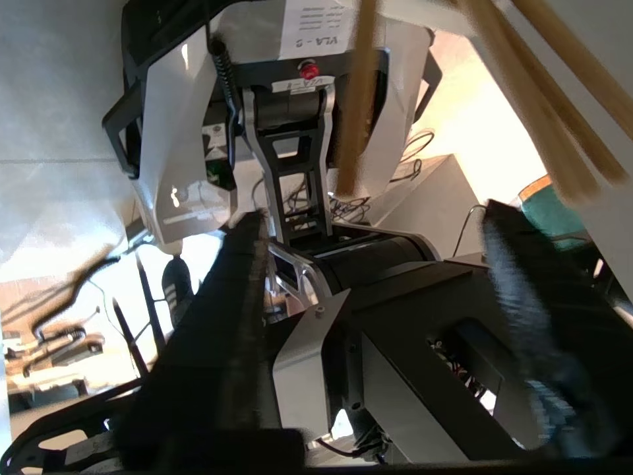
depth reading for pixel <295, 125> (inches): 30
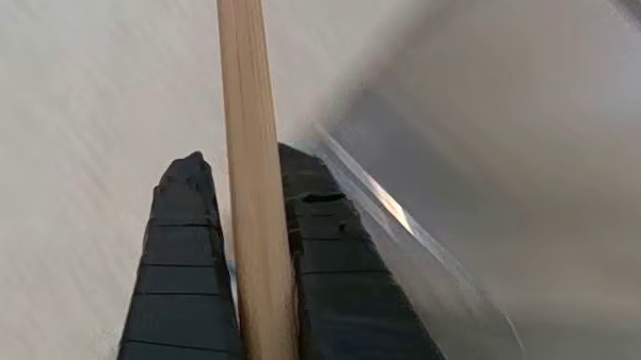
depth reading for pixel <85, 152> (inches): 10
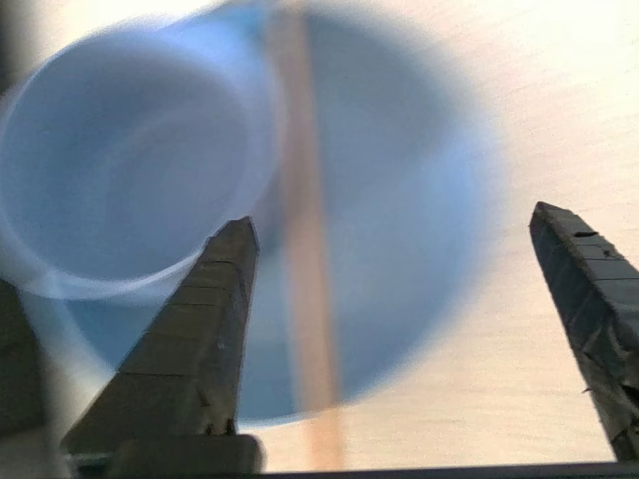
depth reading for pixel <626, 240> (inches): 7
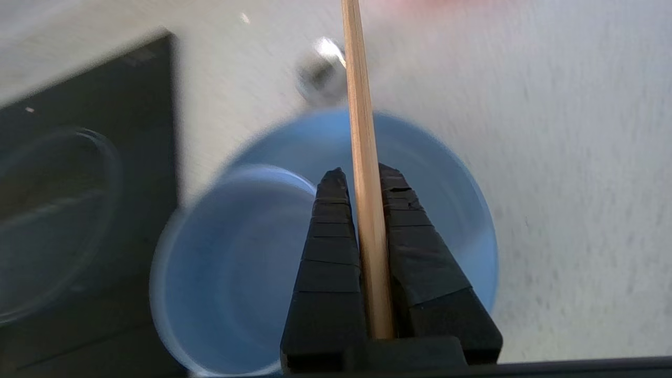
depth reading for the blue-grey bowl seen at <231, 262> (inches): 9
